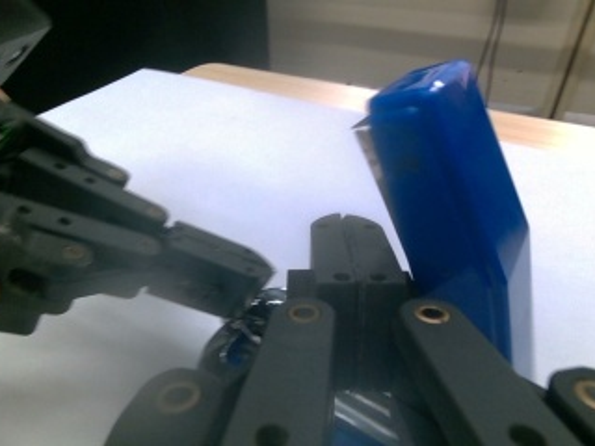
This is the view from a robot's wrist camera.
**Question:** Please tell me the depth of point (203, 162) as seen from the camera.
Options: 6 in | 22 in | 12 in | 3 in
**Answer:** 12 in

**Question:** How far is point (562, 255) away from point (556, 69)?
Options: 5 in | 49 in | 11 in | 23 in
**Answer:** 49 in

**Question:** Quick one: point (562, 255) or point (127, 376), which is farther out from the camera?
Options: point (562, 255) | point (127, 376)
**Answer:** point (562, 255)

